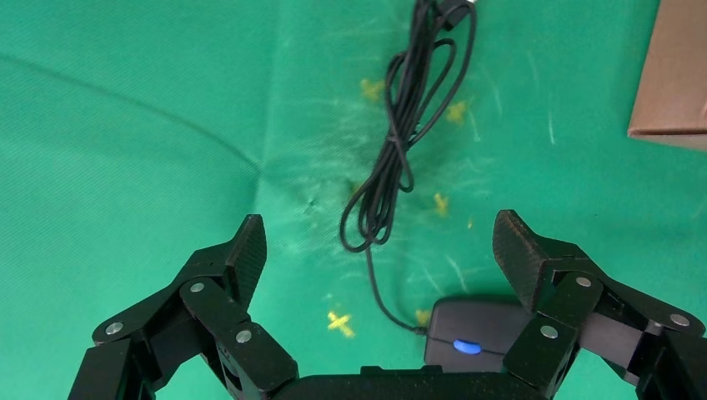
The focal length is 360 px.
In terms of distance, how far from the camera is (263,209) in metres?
0.196

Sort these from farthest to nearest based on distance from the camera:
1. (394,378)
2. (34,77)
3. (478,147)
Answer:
(478,147), (34,77), (394,378)

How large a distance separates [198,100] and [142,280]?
0.097 m

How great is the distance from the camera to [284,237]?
20.1 cm

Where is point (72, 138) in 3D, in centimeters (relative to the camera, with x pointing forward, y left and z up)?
(16.9, 13.3, 3.1)

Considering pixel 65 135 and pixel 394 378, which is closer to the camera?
pixel 394 378

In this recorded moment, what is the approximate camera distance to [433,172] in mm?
218

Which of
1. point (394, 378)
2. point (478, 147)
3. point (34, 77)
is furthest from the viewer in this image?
point (478, 147)

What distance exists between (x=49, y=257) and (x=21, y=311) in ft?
0.101

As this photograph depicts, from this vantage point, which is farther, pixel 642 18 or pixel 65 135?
pixel 642 18

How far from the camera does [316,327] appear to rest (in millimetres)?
217

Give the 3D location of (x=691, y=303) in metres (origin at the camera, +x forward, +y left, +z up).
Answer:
(0.293, -0.273, -0.081)

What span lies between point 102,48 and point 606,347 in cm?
22.4

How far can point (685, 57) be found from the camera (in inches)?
8.46

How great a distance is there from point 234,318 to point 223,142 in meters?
0.120

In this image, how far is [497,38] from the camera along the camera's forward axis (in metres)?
0.212

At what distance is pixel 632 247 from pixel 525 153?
0.122 metres

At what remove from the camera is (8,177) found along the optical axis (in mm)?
166

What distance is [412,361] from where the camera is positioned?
24.0 cm

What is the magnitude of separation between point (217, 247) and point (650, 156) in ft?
0.961

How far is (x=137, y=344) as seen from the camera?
0.085m

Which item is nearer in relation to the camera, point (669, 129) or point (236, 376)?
point (236, 376)

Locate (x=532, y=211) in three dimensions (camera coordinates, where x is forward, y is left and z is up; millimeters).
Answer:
(240, -117, -5)
